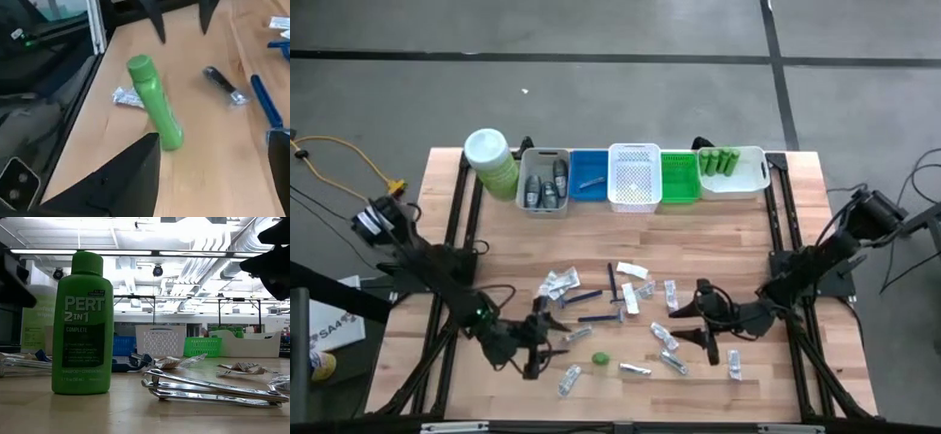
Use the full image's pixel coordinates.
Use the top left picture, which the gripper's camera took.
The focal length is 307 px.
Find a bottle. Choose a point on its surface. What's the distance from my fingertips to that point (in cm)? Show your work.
Where the fingertips would meet: pixel (219, 142), depth ≈ 10.9 cm
Bottle: pixel (154, 103), depth ≈ 26.9 cm
Ahead = object depth − fingertip depth = 26.9 − 10.9 = 16.0 cm
Right of the fingertips ≈ -4.2 cm
Down from the fingertips ≈ -0.7 cm
Distance = √(ahead² + right² + down²) = √(16.0² + (-4.2)² + (-0.7)²) = 16.6 cm
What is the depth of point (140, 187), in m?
0.077
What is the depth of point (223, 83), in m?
0.358
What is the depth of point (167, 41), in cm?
51.9
